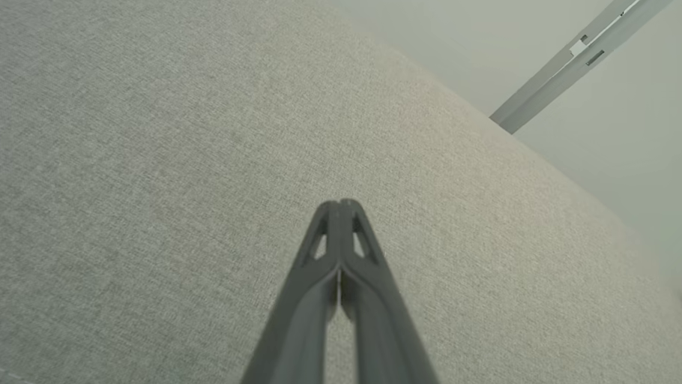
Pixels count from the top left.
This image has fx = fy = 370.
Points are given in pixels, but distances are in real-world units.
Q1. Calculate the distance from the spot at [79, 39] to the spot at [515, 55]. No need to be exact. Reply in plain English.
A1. They're about 0.75 m apart.

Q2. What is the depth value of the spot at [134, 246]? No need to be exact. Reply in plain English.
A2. 0.16 m or so.

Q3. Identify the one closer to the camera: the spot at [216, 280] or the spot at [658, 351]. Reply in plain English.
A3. the spot at [216, 280]

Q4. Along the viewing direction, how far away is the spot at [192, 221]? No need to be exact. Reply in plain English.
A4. Estimated at 0.18 m.

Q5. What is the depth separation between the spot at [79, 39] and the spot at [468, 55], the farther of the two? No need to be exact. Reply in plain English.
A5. 0.54 m.

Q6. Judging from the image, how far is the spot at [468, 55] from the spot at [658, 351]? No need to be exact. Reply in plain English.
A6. Estimated: 0.59 m.

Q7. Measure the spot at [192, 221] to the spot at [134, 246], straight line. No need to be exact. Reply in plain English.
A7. Around 0.03 m.

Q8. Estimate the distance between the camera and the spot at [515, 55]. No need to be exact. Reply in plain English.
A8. Depth: 0.73 m.

